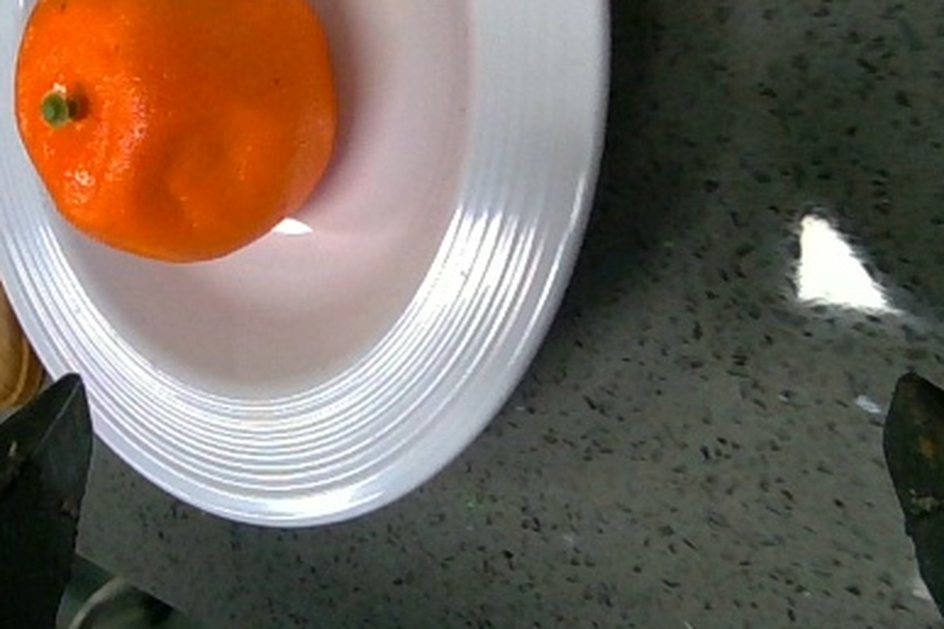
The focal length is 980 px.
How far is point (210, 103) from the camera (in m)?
0.20
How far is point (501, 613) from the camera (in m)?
0.23
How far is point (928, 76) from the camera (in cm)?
15.6
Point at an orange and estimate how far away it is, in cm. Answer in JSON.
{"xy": [174, 74], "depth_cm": 19.4}
